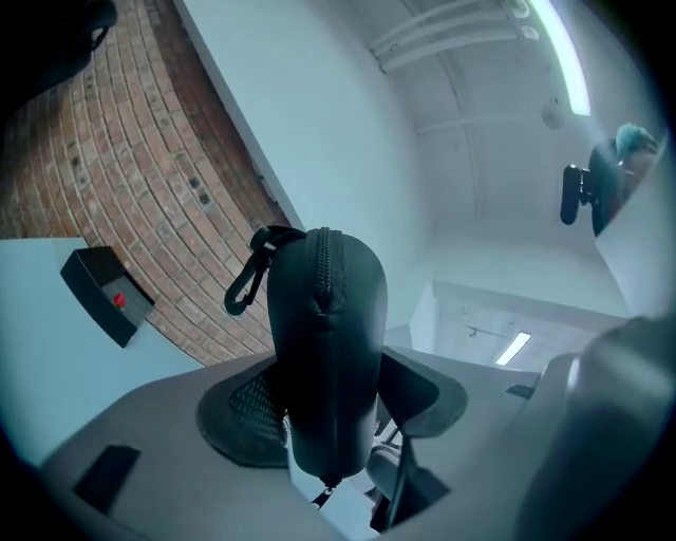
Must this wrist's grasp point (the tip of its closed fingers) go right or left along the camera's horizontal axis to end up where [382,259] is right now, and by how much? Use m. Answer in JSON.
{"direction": "right", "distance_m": 0.311}

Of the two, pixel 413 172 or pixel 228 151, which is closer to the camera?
pixel 228 151

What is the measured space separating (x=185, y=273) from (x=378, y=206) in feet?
3.358

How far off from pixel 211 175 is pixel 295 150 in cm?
32.9

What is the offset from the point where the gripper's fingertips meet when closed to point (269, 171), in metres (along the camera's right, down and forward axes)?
(-0.244, -0.415, 0.397)

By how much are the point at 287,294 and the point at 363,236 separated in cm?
84.5

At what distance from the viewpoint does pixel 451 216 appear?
1747 mm

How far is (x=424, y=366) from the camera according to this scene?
0.072m

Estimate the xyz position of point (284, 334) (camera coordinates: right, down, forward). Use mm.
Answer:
(-24, 31, 73)

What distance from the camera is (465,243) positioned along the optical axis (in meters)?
1.386

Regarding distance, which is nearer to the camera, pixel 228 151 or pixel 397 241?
pixel 228 151

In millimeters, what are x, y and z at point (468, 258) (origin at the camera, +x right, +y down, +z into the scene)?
(1249, -113, 1237)

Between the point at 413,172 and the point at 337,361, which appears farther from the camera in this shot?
the point at 413,172

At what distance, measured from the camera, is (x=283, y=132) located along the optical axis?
48.1cm

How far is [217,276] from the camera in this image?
1.706ft

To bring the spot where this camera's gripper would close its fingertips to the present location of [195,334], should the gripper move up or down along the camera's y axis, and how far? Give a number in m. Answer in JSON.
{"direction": "down", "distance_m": 0.192}

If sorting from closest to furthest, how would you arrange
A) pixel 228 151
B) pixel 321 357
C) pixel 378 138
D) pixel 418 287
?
pixel 321 357 → pixel 228 151 → pixel 378 138 → pixel 418 287

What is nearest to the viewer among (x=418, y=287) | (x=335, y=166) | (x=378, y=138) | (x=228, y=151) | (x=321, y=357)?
(x=321, y=357)

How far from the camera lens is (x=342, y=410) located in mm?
75

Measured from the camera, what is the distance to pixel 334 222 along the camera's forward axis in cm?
71.3

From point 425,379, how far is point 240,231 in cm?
67.5

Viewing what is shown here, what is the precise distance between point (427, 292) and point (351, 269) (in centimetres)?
134.6

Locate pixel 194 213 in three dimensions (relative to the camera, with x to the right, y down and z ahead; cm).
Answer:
(-48.8, -19.8, 43.6)

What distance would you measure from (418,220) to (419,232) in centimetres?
12.8

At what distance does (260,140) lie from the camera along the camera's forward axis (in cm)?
43.3

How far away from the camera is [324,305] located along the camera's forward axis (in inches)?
2.68

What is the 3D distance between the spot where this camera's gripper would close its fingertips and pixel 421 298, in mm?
1192
